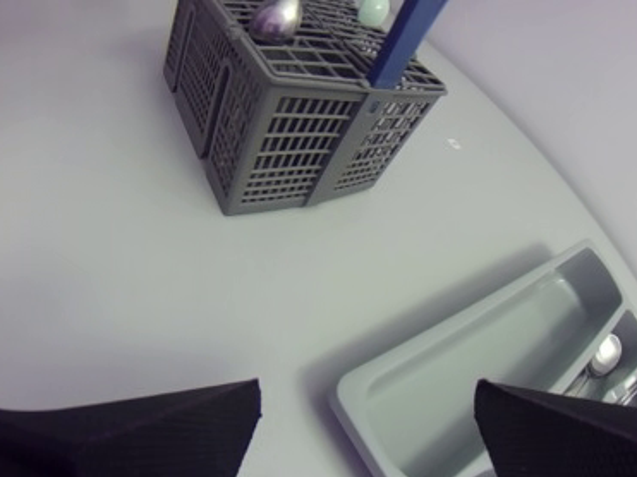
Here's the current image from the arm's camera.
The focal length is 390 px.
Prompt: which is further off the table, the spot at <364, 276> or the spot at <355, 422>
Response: The spot at <355, 422> is higher.

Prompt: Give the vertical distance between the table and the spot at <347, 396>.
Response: It's 1.3 inches up.

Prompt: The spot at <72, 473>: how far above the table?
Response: Its height is 6.4 inches.

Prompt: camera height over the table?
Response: It's 8.6 inches up.

